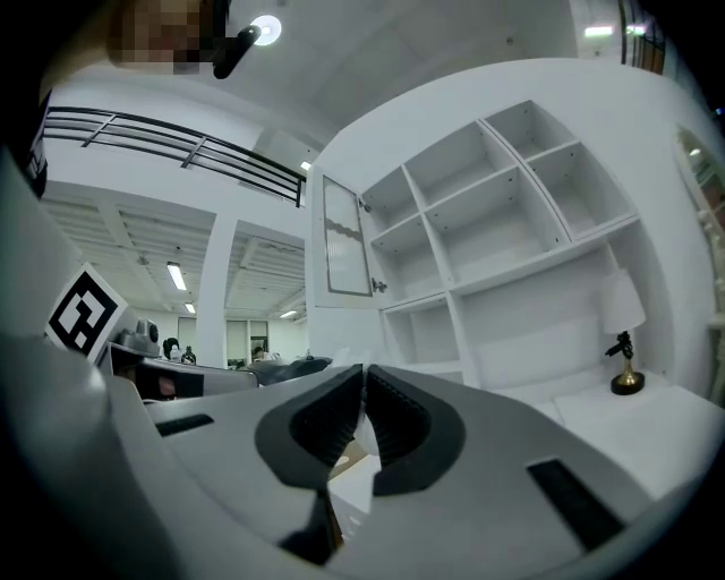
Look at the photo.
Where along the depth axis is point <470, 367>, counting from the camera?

about 1.6 feet

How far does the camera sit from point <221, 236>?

about 4.3 feet

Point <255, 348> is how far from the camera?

about 16.1 feet

